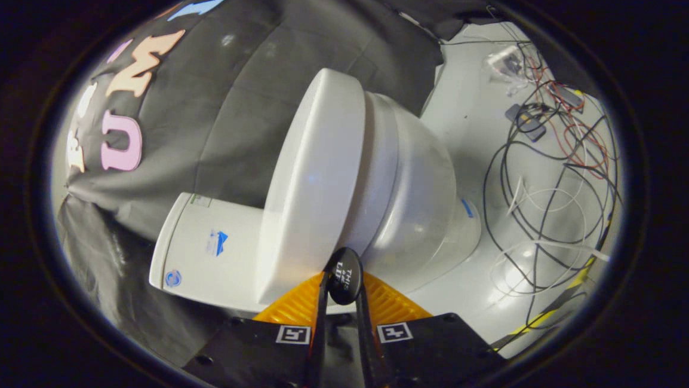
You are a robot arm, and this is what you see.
At which pixel can you see the toilet lid, and how far away, in centimetres?
(314,179), 11.7 cm
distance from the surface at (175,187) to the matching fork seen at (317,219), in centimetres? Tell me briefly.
No matching fork in view, so I can't say.
Give a pixel on the tank, and its distance along the optical axis in centimetres.
(207,250), 36.2 cm
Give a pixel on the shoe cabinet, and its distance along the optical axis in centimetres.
I can't see the shoe cabinet here.
